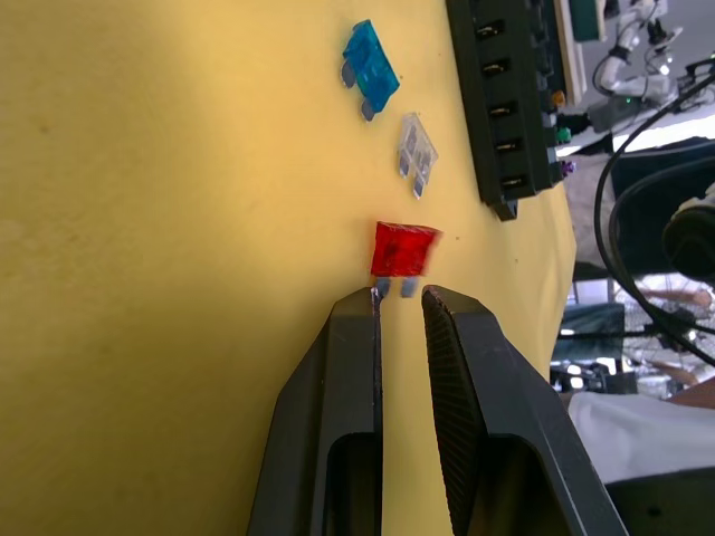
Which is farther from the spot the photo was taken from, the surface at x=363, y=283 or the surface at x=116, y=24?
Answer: The surface at x=363, y=283 is farther.
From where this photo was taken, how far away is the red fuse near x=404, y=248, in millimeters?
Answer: It's roughly 110 millimetres from the lens.
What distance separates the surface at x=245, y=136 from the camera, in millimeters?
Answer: Close to 76 millimetres.
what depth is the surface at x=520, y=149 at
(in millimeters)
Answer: Depth: 182 millimetres.
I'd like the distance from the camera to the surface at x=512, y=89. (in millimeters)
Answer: Around 177 millimetres.
